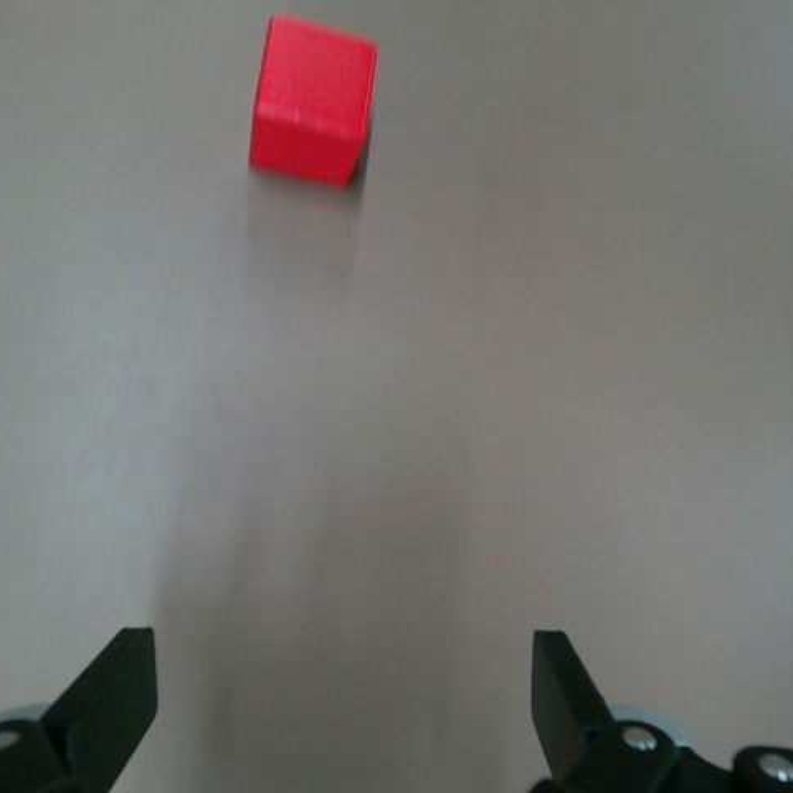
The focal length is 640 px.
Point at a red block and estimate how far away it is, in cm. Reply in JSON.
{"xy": [316, 78], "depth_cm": 26.8}
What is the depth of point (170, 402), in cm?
28.8
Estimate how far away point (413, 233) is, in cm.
32.8
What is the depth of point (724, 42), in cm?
39.7
